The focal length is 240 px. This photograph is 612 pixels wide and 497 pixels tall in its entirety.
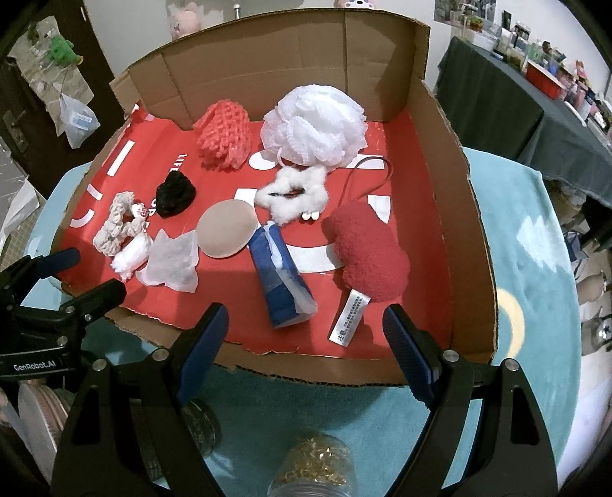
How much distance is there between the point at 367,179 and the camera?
205 mm

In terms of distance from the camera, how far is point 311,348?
0.139 meters

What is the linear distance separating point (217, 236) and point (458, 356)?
173 mm

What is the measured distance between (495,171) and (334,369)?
281 millimetres

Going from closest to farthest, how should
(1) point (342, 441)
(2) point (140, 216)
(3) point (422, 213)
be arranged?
1. (1) point (342, 441)
2. (3) point (422, 213)
3. (2) point (140, 216)

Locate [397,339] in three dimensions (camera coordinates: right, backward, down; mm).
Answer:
(40, -89, 40)

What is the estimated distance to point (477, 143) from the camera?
589mm

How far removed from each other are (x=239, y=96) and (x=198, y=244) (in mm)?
187

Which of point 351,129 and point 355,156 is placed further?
point 355,156

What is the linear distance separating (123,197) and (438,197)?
0.286 m

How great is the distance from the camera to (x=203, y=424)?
116mm

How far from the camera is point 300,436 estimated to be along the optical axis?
0.115m

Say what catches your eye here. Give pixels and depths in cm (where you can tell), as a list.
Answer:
- white label [350, 315]: 14.0 cm
- teal cloth [528, 275]

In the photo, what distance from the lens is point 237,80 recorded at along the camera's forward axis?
0.706 feet

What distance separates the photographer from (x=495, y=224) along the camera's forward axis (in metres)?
0.172

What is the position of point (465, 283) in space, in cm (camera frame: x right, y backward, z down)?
(8.5, -10.2, 2.1)

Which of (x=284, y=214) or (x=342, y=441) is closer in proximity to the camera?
(x=342, y=441)

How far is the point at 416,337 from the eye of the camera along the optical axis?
0.256ft
